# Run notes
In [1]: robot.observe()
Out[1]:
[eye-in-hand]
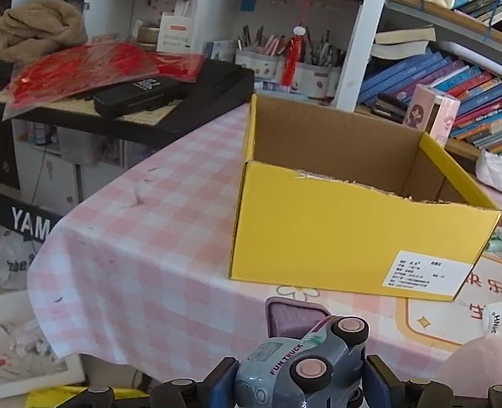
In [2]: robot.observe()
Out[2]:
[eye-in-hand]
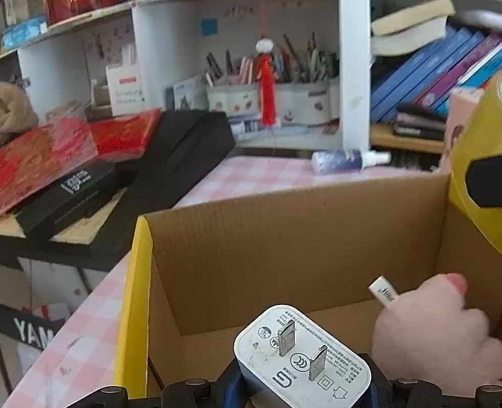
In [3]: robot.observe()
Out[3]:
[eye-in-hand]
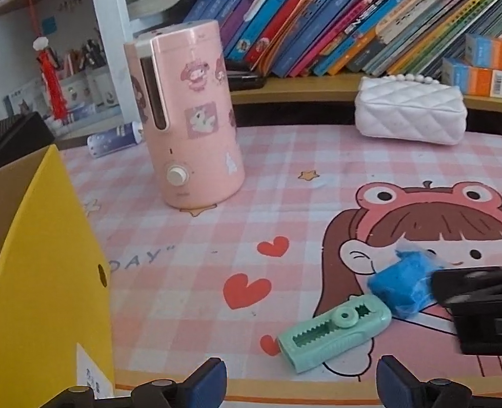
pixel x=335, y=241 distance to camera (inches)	11.0
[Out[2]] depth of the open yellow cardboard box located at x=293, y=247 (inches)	10.7
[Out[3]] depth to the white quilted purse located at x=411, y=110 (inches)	14.4
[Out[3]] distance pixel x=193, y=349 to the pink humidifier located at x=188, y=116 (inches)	7.0
